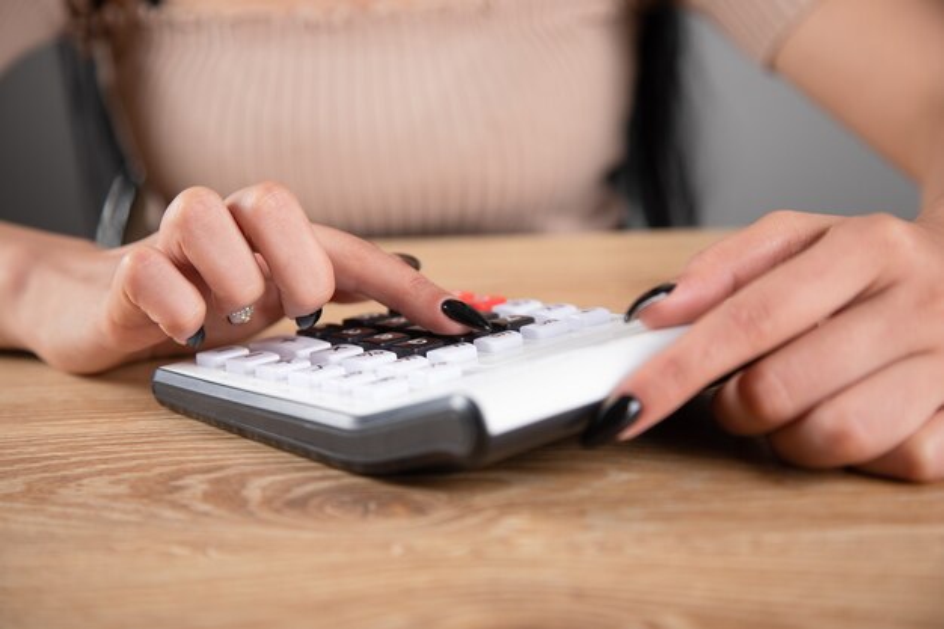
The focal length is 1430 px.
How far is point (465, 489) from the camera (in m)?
0.412
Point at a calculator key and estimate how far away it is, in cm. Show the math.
Position in the image: (290, 346)
Edge pixels: (249, 346), (331, 346)
Span in pixels = 331 − 249 = 82 px
True span ≈ 2.8 cm
Depth = focal length × true span / span in pixels = 1430 × 2.8 / 82 = 48.8 cm
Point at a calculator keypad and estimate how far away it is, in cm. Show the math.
Position in the image: (401, 347)
Edge pixels: (199, 365), (616, 317)
Span in pixels = √((616 − 199)² + (365 − 317)²) = 420 px
True span ≈ 13.8 cm
Depth = focal length × true span / span in pixels = 1430 × 13.8 / 420 = 47.0 cm
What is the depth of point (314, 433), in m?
0.425
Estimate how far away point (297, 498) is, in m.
0.413
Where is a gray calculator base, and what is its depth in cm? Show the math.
Position in the image: (370, 436)
Edge pixels: (159, 400), (578, 430)
Span in pixels = √((578 − 159)² + (430 − 400)²) = 420 px
True span ≈ 11.9 cm
Depth = focal length × true span / span in pixels = 1430 × 11.9 / 420 = 40.5 cm
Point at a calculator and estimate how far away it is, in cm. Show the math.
Position in the image: (415, 383)
Edge pixels: (166, 406), (682, 329)
Span in pixels = √((682 − 166)² + (406 − 329)²) = 522 px
True span ≈ 15.6 cm
Depth = focal length × true span / span in pixels = 1430 × 15.6 / 522 = 42.7 cm
